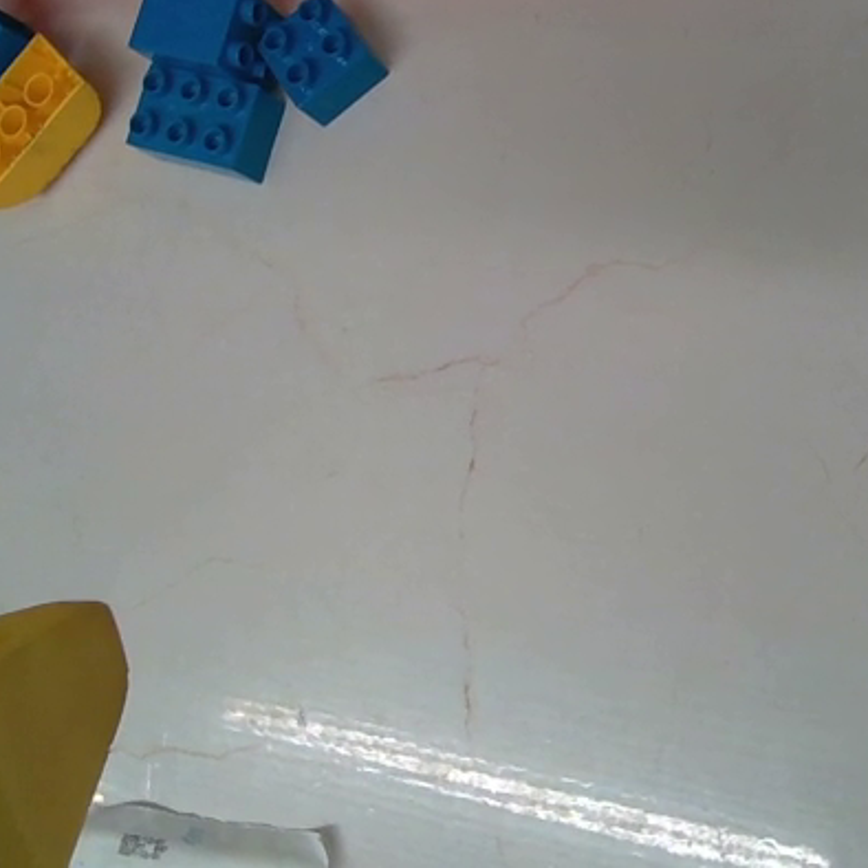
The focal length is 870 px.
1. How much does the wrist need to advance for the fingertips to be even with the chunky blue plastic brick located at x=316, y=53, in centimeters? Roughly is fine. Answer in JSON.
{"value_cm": 24}
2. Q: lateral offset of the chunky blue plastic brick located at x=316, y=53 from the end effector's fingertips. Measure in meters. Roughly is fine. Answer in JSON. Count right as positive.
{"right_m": -0.08}
